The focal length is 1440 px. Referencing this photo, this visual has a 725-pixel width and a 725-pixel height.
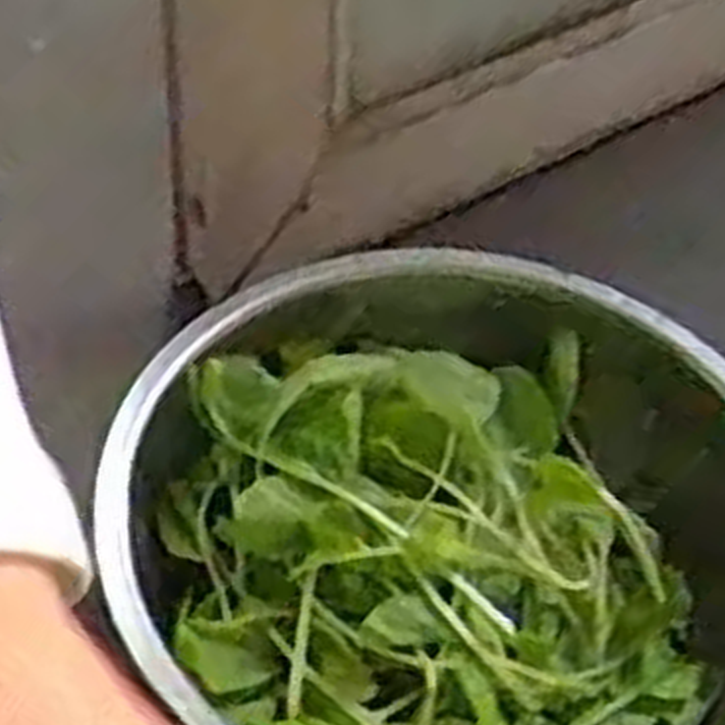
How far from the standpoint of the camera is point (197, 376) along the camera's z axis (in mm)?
549

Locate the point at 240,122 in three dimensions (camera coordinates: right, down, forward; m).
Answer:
(-0.052, -0.103, 0.612)

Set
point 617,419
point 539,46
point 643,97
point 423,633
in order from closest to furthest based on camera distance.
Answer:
point 423,633
point 617,419
point 539,46
point 643,97

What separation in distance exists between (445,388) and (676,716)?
0.156 metres

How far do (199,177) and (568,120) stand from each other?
0.879 feet

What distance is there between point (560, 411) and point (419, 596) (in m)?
0.110

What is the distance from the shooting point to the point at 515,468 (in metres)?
0.541

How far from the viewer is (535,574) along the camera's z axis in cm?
52.7

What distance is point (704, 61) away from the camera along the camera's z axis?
0.849 meters

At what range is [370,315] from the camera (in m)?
0.637

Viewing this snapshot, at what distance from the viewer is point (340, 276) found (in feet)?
1.959

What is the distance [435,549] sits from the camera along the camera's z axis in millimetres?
513

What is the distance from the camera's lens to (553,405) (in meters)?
0.575

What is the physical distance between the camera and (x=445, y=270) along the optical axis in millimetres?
608

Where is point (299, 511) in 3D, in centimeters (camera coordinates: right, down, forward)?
(-2.2, 5.3, 51.4)

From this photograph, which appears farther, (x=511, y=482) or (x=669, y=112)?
(x=669, y=112)

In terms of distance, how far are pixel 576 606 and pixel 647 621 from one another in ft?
0.083

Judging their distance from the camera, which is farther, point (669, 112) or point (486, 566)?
point (669, 112)

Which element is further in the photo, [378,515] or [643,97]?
[643,97]

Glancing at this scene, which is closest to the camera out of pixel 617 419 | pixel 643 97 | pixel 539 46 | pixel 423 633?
pixel 423 633

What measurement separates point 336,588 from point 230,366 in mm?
101

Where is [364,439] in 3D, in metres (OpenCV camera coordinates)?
(0.001, 0.029, 0.544)

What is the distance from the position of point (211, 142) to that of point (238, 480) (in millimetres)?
169
